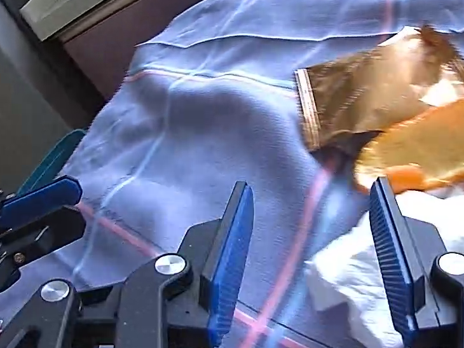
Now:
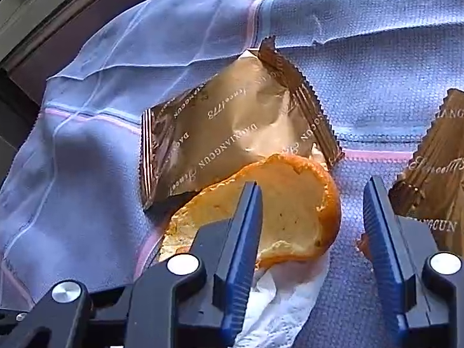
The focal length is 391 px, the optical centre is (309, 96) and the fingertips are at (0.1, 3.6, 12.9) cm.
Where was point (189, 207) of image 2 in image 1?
[377, 141]
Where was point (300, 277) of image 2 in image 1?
out of view
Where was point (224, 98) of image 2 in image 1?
[398, 61]
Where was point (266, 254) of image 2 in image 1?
[455, 173]
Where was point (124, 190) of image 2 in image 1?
[279, 137]
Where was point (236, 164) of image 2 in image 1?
[416, 108]
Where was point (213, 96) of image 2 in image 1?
[388, 58]
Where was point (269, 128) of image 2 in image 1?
[434, 86]
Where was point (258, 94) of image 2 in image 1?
[423, 61]
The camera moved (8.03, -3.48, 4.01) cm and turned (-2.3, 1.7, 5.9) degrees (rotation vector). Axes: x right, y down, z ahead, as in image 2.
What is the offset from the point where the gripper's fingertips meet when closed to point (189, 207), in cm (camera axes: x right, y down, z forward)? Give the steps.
Match in image 1: (377, 141)
Lens distortion: large, but it mostly cancels out here
With the camera's turn undone = (377, 141) rotated by (2.3, -1.7, -5.9) degrees = (368, 118)
Disparity in x = 368 - 189 = 179 px
Pixels from centre = 368 - 309 = 59 px
Depth = (focal length × move right - pixels from centre × move ahead) / disparity = (391 × 8.03 - 59 × 4.01) / 179 = (3139.73 - 236.59) / 179 = 2903.14 / 179 = 16.2 cm
Right of the camera ≈ -5.3 cm
Down from the camera ≈ 4.9 cm
Offset = (right, down, depth) - fingertips = (-5.3, 4.9, 16.2) - (0.1, 3.6, 12.9) = (-5.4, 1.3, 3.3) cm
If I closed now, would that point be between the fingertips? no
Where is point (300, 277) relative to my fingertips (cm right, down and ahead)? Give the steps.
Match in image 1: out of view, so can't triangulate
Estimated depth ≈ 11.6 cm
Right of the camera ≈ -0.3 cm
Down from the camera ≈ 5.8 cm
Offset = (right, down, depth) - fingertips = (-0.3, 5.8, 11.6) - (0.1, 3.6, 12.9) = (-0.4, 2.2, -1.3) cm
If I closed now, would that point be between the fingertips? maybe
